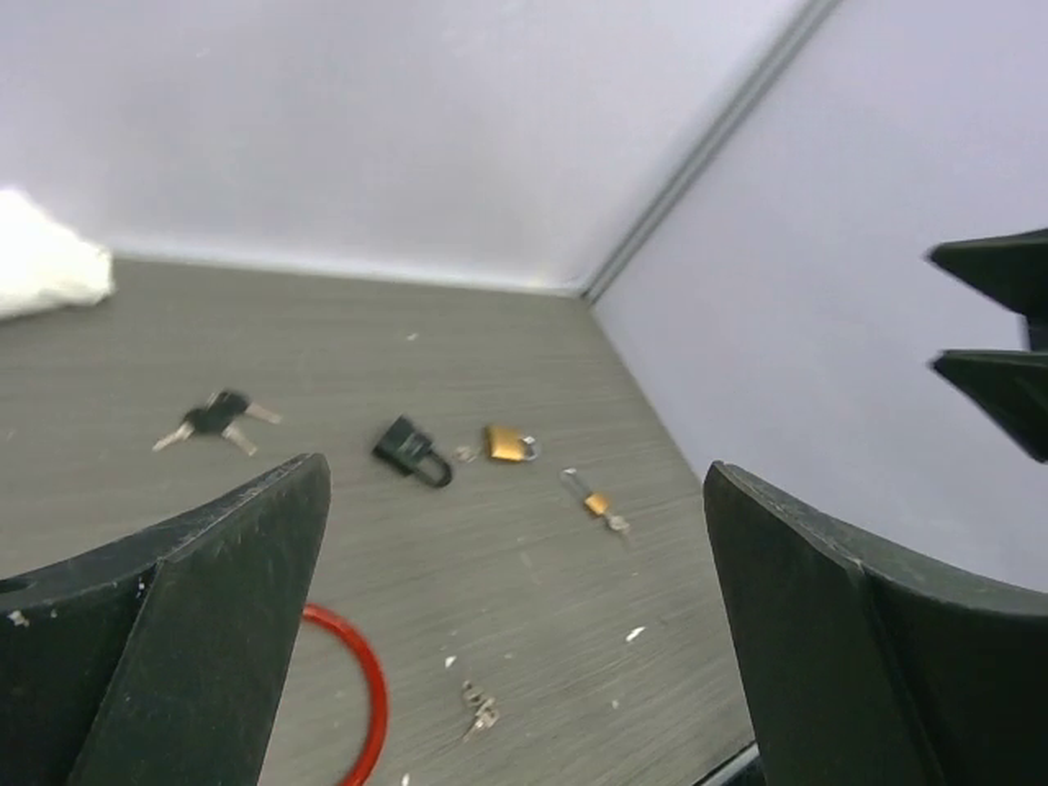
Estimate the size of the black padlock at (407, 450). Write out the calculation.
True size ≈ 9.0 cm
Edges: (385, 432), (447, 482)
Size in pixels = √((447 - 385)² + (482 - 432)²) = 80 px
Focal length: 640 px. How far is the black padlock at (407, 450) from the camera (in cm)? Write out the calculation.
Depth = focal length · true size / size in pixels = 640 · 9.0 / 80 = 72.0 cm
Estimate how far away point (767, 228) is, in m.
0.95
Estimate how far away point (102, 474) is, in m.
0.54
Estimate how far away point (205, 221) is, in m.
0.73
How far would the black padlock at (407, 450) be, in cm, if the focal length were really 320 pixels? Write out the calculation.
Depth = focal length · true size / size in pixels = 320 · 9.0 / 80 = 36.0 cm
